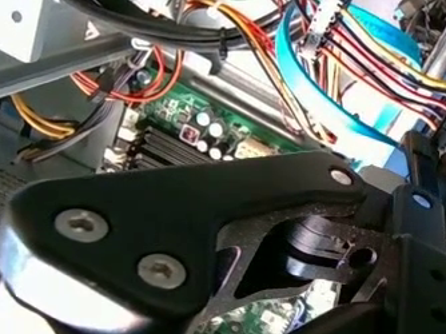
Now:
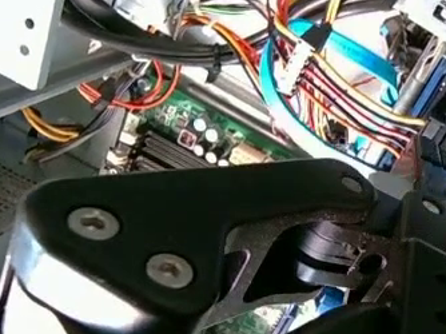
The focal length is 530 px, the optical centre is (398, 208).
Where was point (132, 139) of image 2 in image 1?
[132, 135]
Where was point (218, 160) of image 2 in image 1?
[223, 156]
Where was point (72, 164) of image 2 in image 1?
[67, 165]
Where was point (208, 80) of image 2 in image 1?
[212, 73]
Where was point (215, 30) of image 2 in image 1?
[221, 11]
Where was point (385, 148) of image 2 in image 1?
[418, 118]
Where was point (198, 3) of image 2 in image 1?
out of view
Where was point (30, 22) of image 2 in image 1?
out of view
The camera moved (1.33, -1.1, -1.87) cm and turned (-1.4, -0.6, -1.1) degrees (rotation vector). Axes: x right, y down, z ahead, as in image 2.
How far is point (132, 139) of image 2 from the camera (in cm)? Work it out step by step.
Same point in image 1: (132, 135)
Lens distortion: small
With the camera's turn undone = (132, 135) rotated by (1.4, 0.6, 1.1) degrees = (139, 117)
Parallax in y = 117 - 139 = -22 px
Pixels from centre = 117 - 208 = -91 px
Depth = (focal length · move down - pixels from centre · move ahead) / parallax = (530 · (-1.1) - (-91) · (-1.87)) / (-22) = (-583 - 170.17) / (-22) = -753.17 / (-22) = 34.2 cm
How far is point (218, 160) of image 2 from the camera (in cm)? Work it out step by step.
Same point in image 1: (223, 156)
Lens distortion: small
With the camera's turn undone = (223, 156) rotated by (1.4, 0.6, 1.1) degrees = (230, 140)
Parallax in y = 140 - 160 = -20 px
Pixels from centre = 140 - 208 = -68 px
Depth = (focal length · move down - pixels from centre · move ahead) / parallax = (530 · (-1.1) - (-68) · (-1.87)) / (-20) = (-583 - 127.16) / (-20) = -710.16 / (-20) = 35.5 cm
